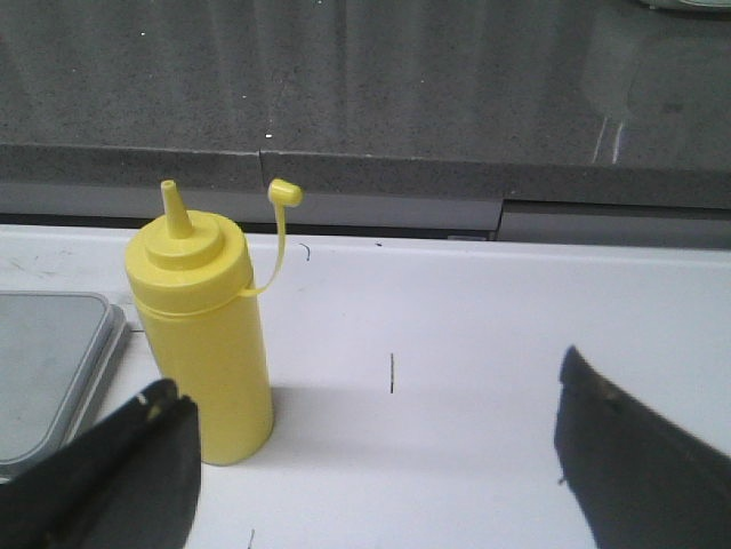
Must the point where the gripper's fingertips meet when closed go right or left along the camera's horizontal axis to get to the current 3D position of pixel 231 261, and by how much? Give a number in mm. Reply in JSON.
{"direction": "left", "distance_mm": 68}

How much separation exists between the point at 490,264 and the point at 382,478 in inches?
9.38

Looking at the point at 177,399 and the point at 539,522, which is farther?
the point at 539,522

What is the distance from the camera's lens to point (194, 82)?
600mm

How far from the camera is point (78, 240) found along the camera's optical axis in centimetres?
54.8

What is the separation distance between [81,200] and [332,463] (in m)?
0.347

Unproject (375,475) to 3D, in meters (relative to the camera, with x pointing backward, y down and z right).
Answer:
(-0.369, 0.139, 0.009)

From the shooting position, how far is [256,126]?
1.744ft

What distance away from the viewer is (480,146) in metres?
0.508

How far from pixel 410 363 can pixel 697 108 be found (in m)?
0.406

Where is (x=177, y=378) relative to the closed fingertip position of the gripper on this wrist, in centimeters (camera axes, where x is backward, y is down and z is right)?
(-19.2, 3.2, -10.4)

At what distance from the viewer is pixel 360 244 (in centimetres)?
55.0

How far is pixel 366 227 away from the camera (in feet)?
1.840

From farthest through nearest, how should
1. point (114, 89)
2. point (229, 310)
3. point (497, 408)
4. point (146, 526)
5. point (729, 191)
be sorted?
point (114, 89)
point (729, 191)
point (497, 408)
point (229, 310)
point (146, 526)

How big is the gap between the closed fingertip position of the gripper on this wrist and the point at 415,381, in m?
0.318

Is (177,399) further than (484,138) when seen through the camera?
No

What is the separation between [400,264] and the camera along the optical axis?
0.527 meters

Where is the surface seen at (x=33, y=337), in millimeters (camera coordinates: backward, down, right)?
(-403, 54, -233)

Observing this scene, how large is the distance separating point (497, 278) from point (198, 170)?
0.288m

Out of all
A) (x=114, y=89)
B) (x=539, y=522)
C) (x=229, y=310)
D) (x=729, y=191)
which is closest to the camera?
(x=229, y=310)

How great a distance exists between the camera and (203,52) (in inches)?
26.21

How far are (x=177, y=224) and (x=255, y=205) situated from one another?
0.910ft

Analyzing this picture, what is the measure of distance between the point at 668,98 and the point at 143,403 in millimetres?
638

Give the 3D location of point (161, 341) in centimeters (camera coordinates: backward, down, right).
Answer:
(-28.9, 4.1, -10.3)

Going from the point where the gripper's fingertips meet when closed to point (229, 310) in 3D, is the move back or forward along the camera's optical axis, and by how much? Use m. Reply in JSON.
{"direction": "forward", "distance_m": 0.172}

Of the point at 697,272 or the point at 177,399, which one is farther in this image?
the point at 697,272

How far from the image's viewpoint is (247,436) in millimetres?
361
